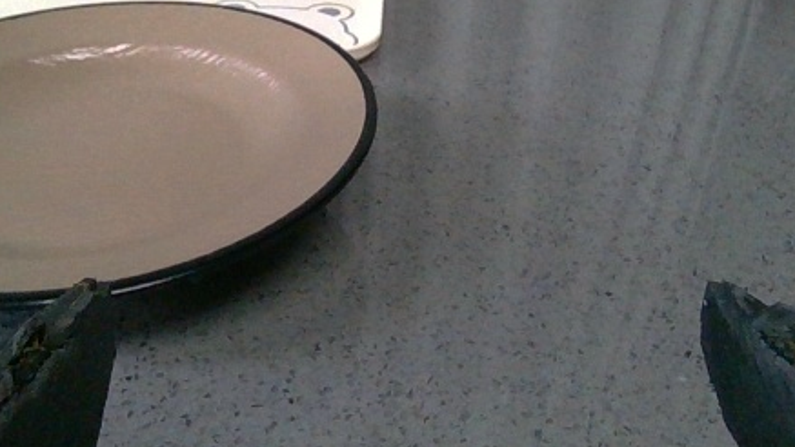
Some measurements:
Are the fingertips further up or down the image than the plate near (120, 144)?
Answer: down
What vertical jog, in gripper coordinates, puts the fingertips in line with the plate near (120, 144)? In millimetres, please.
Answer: 93 millimetres down
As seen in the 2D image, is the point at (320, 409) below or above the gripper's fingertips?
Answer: below
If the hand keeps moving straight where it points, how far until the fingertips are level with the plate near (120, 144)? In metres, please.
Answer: 0.201 metres
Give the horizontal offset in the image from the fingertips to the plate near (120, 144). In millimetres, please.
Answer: 103 millimetres left
